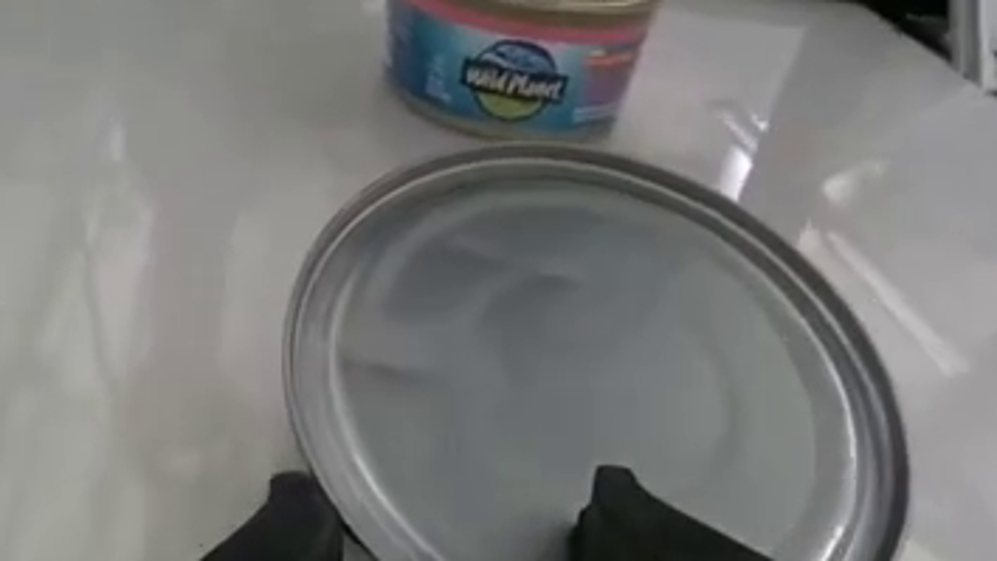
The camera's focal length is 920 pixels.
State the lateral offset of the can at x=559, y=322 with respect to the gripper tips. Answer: 1.8 centimeters to the right
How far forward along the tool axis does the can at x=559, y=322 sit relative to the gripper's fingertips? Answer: ~3.2 centimeters
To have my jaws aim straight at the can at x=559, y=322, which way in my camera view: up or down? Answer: Up
